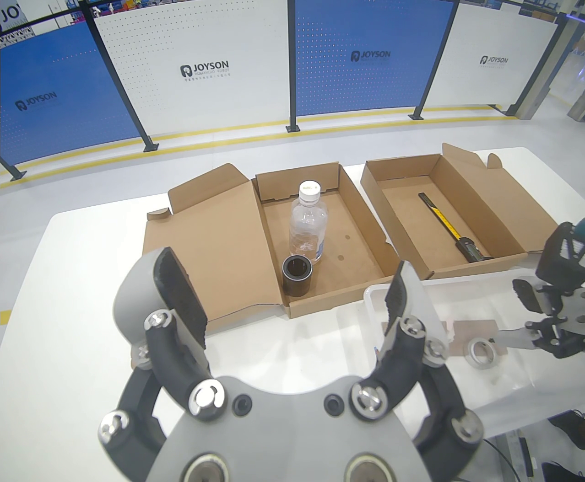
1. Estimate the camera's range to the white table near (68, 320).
Approx. 37.6 centimetres.
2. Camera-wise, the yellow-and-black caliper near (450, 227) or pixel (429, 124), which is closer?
The yellow-and-black caliper near (450, 227).
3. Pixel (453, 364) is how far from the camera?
Approx. 34.0 centimetres.
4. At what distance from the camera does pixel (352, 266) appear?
Approx. 44.5 centimetres.
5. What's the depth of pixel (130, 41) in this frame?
Approx. 158.8 centimetres.
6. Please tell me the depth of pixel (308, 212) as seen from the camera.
Approx. 33.3 centimetres.
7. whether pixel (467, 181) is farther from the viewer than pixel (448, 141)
No.
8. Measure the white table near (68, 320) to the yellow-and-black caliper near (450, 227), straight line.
Approx. 81.9 centimetres.
